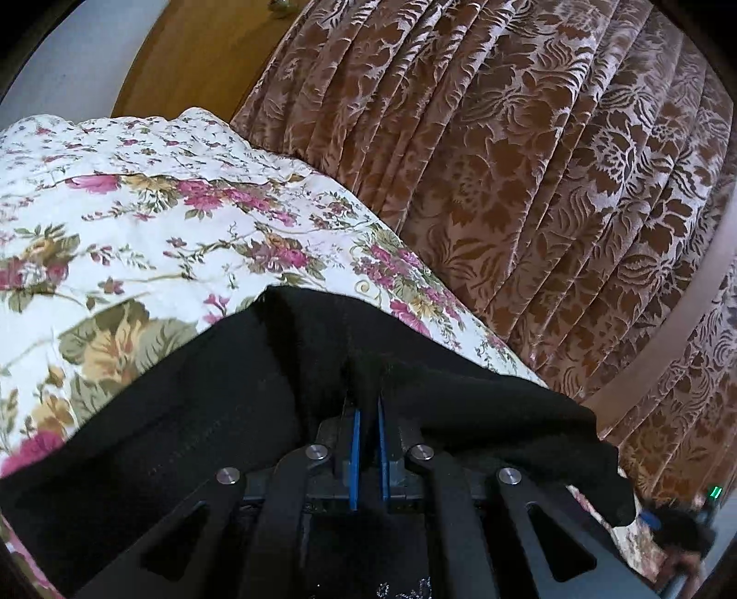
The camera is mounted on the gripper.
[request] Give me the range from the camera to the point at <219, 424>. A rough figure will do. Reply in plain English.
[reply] Approximately 101 mm.
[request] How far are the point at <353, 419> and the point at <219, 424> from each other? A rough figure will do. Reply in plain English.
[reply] Looks like 57 mm.
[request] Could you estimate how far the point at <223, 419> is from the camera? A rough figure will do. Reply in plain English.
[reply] The point at <223, 419> sits about 103 mm away.
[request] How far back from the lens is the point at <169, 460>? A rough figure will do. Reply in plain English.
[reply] Roughly 79 mm from the viewpoint.
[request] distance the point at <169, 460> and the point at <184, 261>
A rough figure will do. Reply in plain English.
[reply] Somewhere around 146 mm.
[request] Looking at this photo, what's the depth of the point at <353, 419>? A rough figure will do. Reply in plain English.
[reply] Looks like 98 mm.
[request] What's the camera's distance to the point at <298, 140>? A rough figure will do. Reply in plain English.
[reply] That's 478 mm.
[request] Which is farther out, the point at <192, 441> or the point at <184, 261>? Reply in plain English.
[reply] I think the point at <184, 261>.
